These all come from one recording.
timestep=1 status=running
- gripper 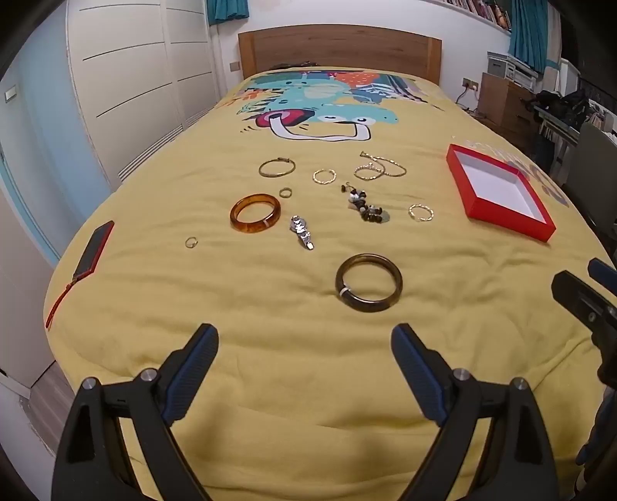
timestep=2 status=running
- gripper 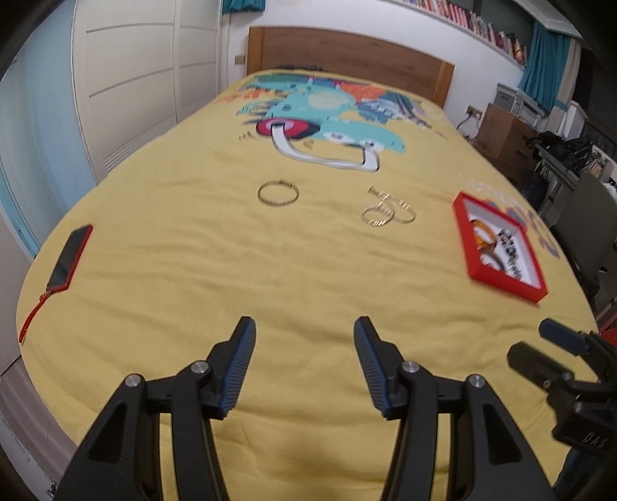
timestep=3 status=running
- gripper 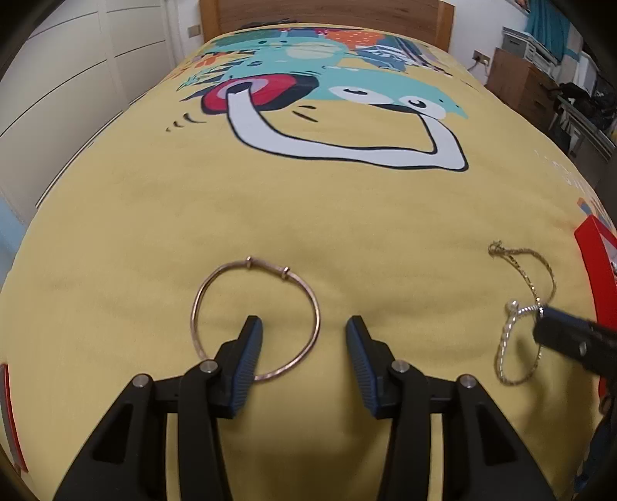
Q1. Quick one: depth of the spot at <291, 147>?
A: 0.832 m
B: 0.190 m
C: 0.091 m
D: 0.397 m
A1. B: 0.190 m

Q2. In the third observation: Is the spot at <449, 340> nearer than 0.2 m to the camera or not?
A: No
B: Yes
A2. B: Yes

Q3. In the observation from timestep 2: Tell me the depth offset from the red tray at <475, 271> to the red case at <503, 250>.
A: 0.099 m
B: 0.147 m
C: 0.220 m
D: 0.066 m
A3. D: 0.066 m

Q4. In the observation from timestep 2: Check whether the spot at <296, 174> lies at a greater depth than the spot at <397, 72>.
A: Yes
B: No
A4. B: No

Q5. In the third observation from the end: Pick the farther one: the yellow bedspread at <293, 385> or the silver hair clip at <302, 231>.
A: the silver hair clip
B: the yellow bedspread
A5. A: the silver hair clip

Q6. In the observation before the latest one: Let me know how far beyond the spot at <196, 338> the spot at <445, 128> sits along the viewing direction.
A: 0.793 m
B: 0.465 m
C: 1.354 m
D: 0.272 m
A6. A: 0.793 m

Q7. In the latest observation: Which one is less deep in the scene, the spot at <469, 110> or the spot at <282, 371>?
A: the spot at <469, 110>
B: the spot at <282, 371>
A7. B: the spot at <282, 371>

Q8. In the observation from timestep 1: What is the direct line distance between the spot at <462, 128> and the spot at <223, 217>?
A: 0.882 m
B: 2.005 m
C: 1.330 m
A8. A: 0.882 m

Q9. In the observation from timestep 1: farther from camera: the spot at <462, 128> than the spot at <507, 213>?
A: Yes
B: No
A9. A: Yes

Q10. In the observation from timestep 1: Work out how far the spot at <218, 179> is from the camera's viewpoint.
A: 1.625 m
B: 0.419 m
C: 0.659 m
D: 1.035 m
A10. B: 0.419 m

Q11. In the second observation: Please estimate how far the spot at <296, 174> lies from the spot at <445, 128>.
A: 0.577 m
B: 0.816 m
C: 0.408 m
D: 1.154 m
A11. D: 1.154 m

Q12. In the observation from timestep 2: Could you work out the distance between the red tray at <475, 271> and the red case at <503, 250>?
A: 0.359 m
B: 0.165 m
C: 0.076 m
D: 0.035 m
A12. B: 0.165 m

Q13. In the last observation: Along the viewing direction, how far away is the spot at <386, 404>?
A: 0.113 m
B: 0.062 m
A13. B: 0.062 m

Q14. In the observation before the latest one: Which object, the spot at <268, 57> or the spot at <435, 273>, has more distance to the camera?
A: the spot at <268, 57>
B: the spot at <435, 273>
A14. A: the spot at <268, 57>

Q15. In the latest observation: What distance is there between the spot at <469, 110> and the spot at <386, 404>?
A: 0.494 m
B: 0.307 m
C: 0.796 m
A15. A: 0.494 m

